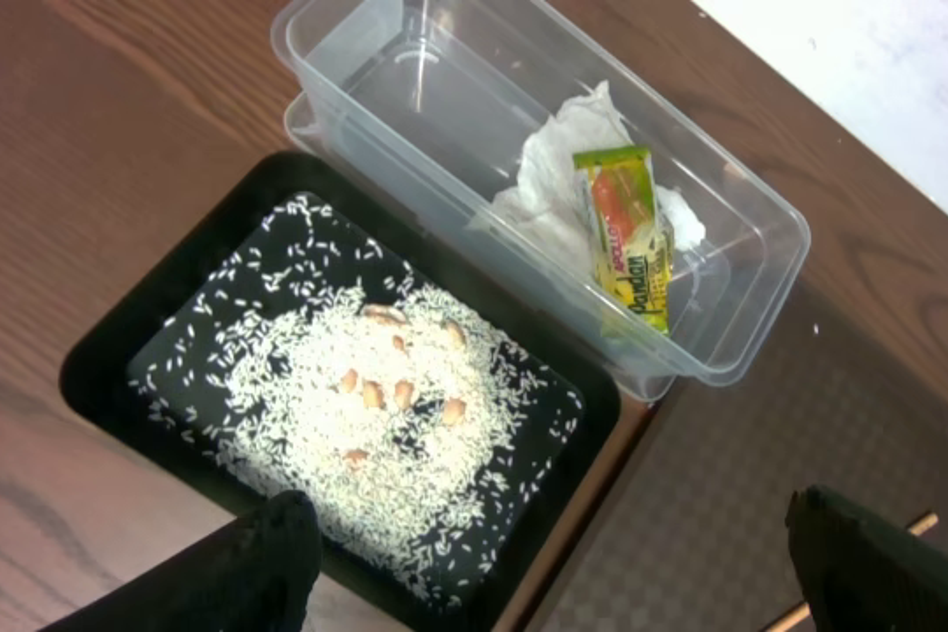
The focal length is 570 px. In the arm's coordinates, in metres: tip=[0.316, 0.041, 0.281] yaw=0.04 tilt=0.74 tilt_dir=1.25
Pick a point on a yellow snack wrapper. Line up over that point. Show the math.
Yellow snack wrapper: at (613, 169)
Spot straight below the gripper: (409, 465)
Error right in the image ≈ 0.119 m
Error up in the image ≈ 0.198 m
Image right, in the arm's axes = (cos(yaw), sin(yaw)) = (cos(0.04), sin(0.04)) = (0.999, 0.040)
Image up, in the arm's axes = (-sin(yaw), cos(yaw)) = (-0.040, 0.999)
Move = error right × image right + error up × image up = 0.119 × (0.999, 0.040) + 0.198 × (-0.040, 0.999) = (0.111, 0.203) m
New position = tip + move = (0.316, 0.041) + (0.111, 0.203) = (0.427, 0.244) m
Distance to move = √(0.111² + 0.203²) = 0.231 m
Lined up before moving (within 0.02 m)? 0.231 ≥ 0.02, so no
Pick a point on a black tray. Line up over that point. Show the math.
Black tray: at (130, 341)
Spot straight below the gripper: (409, 465)
Error right in the image ≈ -0.164 m
Error up in the image ≈ 0.069 m
Image right, in the arm's axes = (cos(yaw), sin(yaw)) = (cos(0.04), sin(0.04)) = (0.999, 0.040)
Image up, in the arm's axes = (-sin(yaw), cos(yaw)) = (-0.040, 0.999)
Move = error right × image right + error up × image up = -0.164 × (0.999, 0.040) + 0.069 × (-0.040, 0.999) = (-0.167, 0.062) m
New position = tip + move = (0.316, 0.041) + (-0.167, 0.062) = (0.149, 0.103) m
Distance to move = √((-0.167)² + 0.062²) = 0.178 m
Lined up before moving (within 0.02 m)? 0.178 ≥ 0.02, so no
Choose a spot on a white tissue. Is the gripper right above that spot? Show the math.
White tissue: at (539, 208)
Spot straight below the gripper: (409, 465)
Error right in the image ≈ 0.077 m
Error up in the image ≈ 0.177 m
Image right, in the arm's axes = (cos(yaw), sin(yaw)) = (cos(0.04), sin(0.04)) = (0.999, 0.040)
Image up, in the arm's axes = (-sin(yaw), cos(yaw)) = (-0.040, 0.999)
Move = error right × image right + error up × image up = 0.077 × (0.999, 0.040) + 0.177 × (-0.040, 0.999) = (0.070, 0.180) m
New position = tip + move = (0.316, 0.041) + (0.070, 0.180) = (0.386, 0.221) m
Distance to move = √(0.070² + 0.180²) = 0.193 m
Lined up (within 0.02 m)? 0.193 ≥ 0.02, so no
